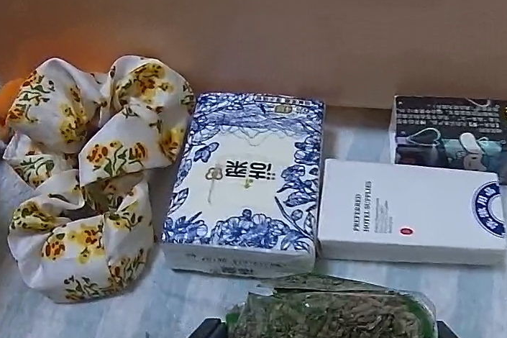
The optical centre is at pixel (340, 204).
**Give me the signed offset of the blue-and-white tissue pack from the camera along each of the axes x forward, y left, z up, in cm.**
(16.4, 2.5, 0.7)

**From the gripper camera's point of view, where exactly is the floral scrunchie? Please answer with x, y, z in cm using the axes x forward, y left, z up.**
(15.4, 7.3, 1.1)

